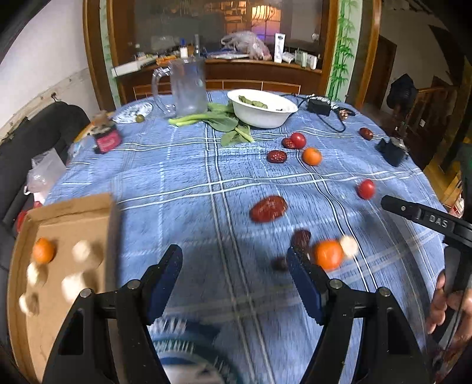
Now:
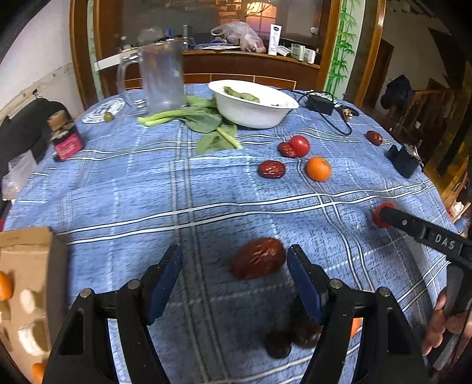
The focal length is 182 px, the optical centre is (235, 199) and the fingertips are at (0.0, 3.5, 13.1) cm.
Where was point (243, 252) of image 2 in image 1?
[258, 205]
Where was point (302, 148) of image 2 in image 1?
[300, 142]
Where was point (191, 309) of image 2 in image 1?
[223, 244]
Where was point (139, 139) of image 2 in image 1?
[173, 136]
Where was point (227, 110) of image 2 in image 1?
[241, 115]
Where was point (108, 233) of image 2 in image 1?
[157, 199]
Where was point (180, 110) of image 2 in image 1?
[204, 113]
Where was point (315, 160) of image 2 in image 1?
[309, 150]
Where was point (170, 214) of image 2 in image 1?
[206, 185]
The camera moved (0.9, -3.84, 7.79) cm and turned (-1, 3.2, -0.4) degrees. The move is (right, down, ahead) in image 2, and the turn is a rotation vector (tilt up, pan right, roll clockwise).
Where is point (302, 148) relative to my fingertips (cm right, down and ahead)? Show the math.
Match in image 1: (300, 142)
Lens distortion: too large to triangulate
Depth ≈ 23.0 cm
Right of the camera ≈ 9.2 cm
Down from the camera ≈ -7.0 cm
From the fingertips = (right, down, depth) - fingertips = (9.2, -7.0, 23.0) - (0.0, 3.5, 13.1) = (9.2, -10.5, 9.9) cm
Is that point where the fingertips would close? no
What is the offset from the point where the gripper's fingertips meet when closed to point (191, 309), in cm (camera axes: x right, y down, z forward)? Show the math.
Match in image 1: (223, 244)
Lens distortion: too large to triangulate
Depth ≈ 11.7 cm
Right of the camera ≈ -3.3 cm
Down from the camera ≈ 8.4 cm
From the fingertips = (right, down, depth) - fingertips = (-3.3, 8.4, 11.7) - (0.0, 3.5, 13.1) = (-3.3, 4.9, -1.4) cm
Is that point where the fingertips would close? no
